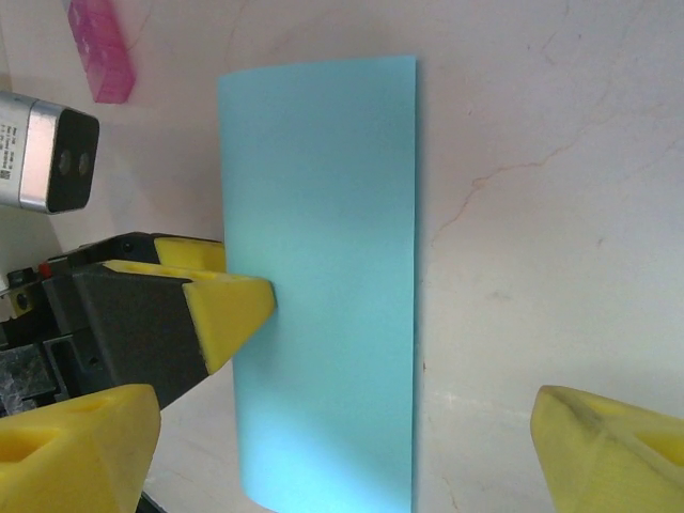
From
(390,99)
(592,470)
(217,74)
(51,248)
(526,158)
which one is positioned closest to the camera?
(592,470)

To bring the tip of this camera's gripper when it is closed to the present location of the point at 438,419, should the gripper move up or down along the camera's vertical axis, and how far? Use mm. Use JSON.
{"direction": "down", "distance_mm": 32}

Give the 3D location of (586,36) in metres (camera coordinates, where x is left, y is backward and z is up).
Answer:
(-0.069, -0.117, 0.062)

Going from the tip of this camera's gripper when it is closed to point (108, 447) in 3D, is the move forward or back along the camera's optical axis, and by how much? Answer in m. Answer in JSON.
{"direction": "back", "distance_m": 0.018}

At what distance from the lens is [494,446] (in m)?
0.154

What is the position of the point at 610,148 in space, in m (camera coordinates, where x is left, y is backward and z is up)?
(-0.076, -0.116, 0.030)

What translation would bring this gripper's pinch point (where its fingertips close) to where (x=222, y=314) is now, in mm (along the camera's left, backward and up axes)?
(45, -64, 12)

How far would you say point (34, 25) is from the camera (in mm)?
491

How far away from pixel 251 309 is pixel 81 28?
29.1cm

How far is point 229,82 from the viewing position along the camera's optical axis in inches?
7.79

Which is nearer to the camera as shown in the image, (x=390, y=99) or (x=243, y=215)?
(x=390, y=99)

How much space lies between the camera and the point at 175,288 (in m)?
0.147

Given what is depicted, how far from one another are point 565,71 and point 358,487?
0.187 meters

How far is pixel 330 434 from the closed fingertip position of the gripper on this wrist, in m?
0.114

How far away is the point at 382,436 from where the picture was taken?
185 mm

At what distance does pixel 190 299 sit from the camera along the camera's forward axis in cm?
14.8

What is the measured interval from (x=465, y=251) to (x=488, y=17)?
7.7cm

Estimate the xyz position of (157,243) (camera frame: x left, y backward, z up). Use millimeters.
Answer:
(98, -226, 7)

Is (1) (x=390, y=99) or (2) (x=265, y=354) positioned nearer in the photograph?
(1) (x=390, y=99)

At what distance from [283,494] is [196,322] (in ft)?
0.402

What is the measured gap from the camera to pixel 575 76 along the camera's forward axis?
0.393 feet

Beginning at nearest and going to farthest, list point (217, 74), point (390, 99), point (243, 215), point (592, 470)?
point (592, 470), point (390, 99), point (243, 215), point (217, 74)

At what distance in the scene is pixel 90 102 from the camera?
39.7 centimetres

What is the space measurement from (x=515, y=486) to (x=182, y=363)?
128mm

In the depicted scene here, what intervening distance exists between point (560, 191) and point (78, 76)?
460 mm

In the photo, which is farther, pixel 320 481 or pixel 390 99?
pixel 320 481

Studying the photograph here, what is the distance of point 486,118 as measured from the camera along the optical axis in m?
0.139
